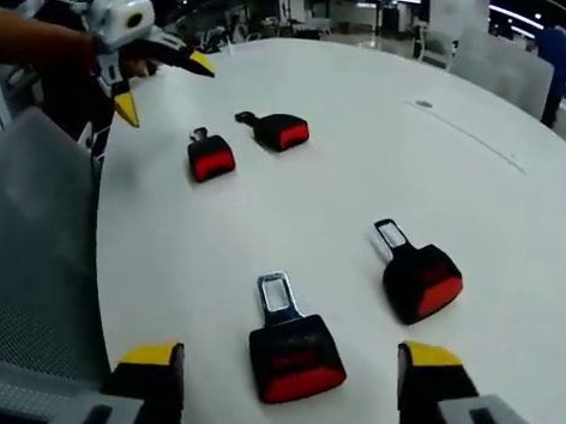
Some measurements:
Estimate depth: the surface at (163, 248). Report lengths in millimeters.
213 millimetres.
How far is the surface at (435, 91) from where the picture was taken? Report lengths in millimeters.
523 millimetres.
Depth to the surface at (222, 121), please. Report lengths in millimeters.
406 millimetres.
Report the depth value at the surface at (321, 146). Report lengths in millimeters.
313 millimetres.
